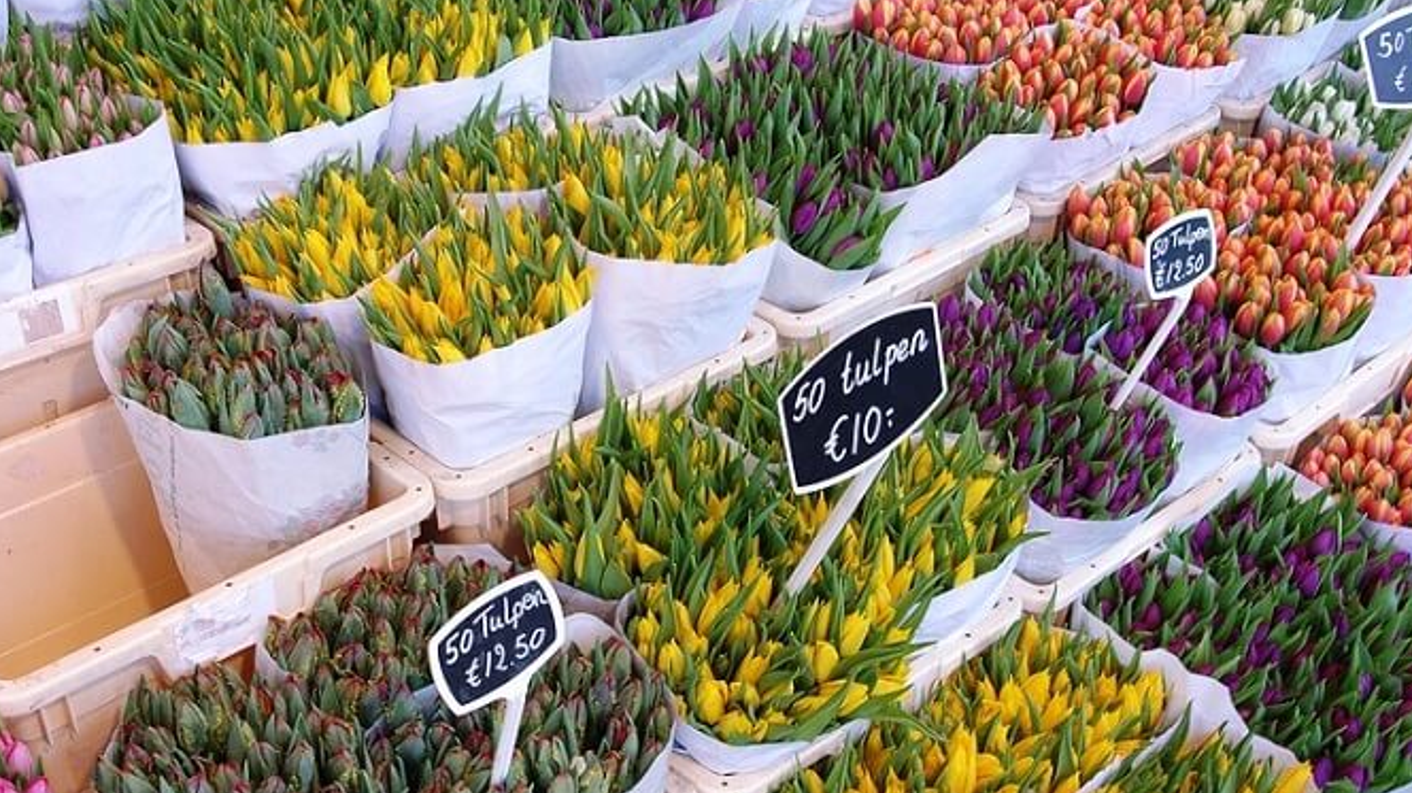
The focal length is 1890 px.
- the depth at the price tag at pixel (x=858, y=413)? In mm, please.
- 1479 mm
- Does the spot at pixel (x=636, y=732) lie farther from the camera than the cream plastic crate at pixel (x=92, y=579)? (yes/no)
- no
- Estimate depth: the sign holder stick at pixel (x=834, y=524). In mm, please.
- 1510 mm
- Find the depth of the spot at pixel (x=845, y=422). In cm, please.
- 147.5 cm
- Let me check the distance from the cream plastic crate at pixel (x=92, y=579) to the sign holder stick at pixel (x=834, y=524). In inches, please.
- 31.1 in
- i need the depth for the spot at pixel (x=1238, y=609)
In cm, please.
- 181.8 cm
